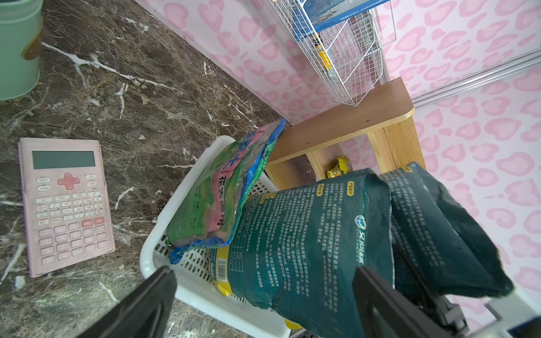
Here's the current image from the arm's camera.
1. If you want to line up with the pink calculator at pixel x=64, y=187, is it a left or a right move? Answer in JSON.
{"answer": "left"}
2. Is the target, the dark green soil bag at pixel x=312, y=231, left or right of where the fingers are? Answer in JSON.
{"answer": "right"}
